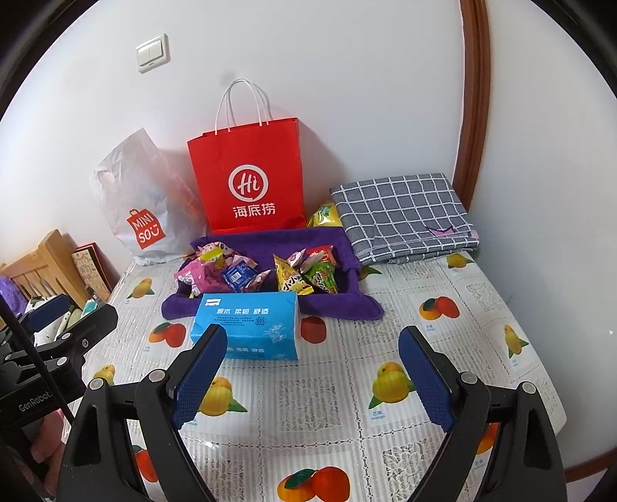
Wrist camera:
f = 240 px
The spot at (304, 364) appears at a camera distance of 0.32 m.
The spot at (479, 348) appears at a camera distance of 0.30 m.
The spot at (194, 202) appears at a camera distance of 0.51 m.
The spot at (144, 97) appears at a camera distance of 0.36 m.
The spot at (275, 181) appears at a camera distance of 0.46 m.
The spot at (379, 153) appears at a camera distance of 0.55 m.
